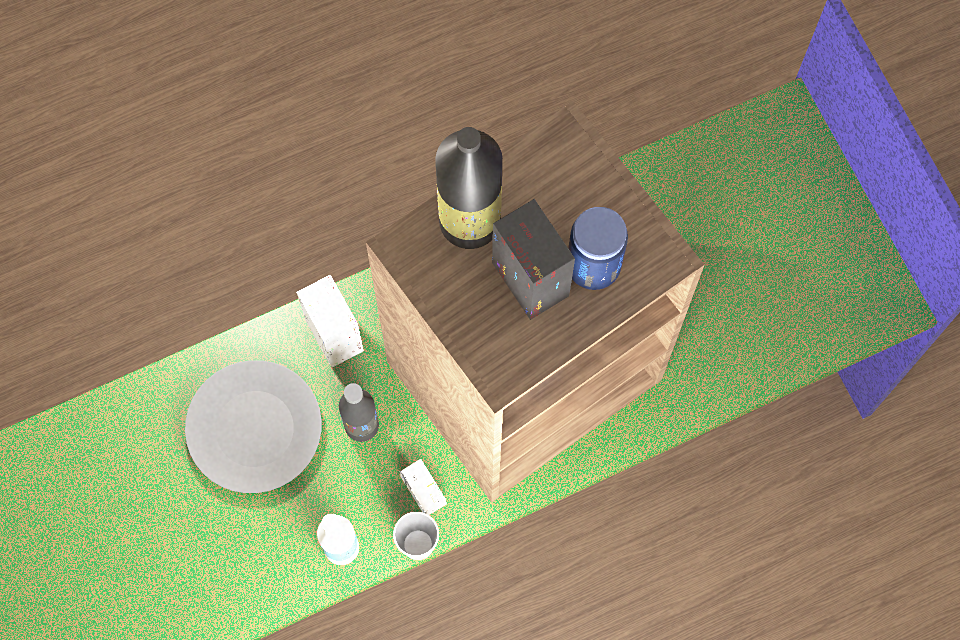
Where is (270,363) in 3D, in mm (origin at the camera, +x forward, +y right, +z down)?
(3255, -364, 76)

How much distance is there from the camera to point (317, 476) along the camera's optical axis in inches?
126.93

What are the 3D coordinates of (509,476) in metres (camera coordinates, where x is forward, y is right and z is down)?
(3.210, 0.051, 0.268)

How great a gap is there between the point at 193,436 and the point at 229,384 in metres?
0.111

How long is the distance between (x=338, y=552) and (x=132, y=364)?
3.642 feet

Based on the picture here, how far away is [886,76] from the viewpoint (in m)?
4.192

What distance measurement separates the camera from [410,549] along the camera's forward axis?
318.4 cm

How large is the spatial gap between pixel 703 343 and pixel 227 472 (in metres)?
0.858

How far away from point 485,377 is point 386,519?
67.8 centimetres

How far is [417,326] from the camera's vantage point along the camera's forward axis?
2717mm

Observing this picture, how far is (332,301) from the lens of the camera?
313.0 centimetres

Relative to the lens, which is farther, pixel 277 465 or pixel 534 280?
pixel 277 465

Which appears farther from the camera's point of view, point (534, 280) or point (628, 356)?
point (628, 356)

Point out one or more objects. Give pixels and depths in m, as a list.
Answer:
- jar (597, 247): 2.502 m

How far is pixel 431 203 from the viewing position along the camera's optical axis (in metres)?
2.673

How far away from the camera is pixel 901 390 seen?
3988mm

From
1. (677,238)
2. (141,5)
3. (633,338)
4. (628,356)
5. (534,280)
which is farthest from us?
(141,5)

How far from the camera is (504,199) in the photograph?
2675 mm
